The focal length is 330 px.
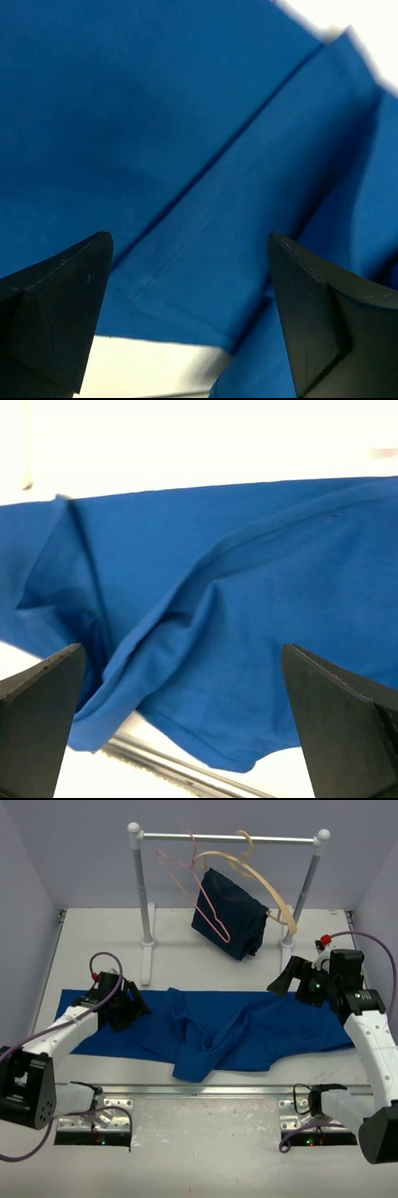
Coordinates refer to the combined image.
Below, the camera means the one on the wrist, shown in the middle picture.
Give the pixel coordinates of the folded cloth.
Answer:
(291,565)

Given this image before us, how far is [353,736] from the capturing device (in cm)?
8.8

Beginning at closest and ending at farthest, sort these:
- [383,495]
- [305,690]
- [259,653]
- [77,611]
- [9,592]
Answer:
1. [305,690]
2. [383,495]
3. [259,653]
4. [77,611]
5. [9,592]

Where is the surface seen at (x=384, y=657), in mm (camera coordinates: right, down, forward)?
(154, 48, 278)

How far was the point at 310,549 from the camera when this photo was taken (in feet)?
0.972

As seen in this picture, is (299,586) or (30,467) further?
(30,467)

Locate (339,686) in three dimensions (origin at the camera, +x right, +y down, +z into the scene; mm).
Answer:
(40, 25, 95)

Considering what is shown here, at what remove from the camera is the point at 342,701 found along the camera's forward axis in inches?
3.68

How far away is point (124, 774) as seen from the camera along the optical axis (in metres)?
0.443

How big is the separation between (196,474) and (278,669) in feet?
0.718

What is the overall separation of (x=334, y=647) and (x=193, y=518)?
0.189 m

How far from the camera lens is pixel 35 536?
1.602 feet

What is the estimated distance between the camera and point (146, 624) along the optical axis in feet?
1.140

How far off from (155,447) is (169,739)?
0.348 metres

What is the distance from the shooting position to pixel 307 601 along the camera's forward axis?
0.989 feet

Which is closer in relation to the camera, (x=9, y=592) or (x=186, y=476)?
(x=186, y=476)

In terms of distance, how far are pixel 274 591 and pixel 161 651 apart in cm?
13.4

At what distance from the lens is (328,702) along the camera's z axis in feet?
0.335
